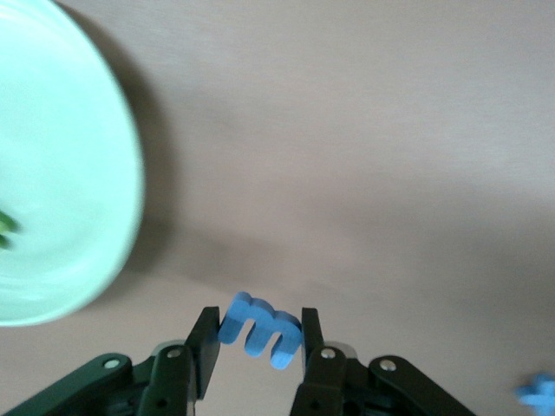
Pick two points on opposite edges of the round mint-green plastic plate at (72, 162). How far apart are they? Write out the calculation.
Physical size ~ 15.5 cm
Opposite edges: (71, 21), (71, 311)
Size in the image = 311 - 21 = 290 px
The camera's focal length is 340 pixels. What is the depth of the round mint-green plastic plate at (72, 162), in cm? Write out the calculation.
Depth = focal length * physical size / size in the image = 340 * 15.5 / 290 = 18.2 cm
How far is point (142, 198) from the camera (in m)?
0.207
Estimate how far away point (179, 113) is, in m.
0.194
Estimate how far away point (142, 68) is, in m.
0.189
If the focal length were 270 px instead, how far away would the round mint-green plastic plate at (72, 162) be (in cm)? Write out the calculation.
Depth = focal length * physical size / size in the image = 270 * 15.5 / 290 = 14.4 cm
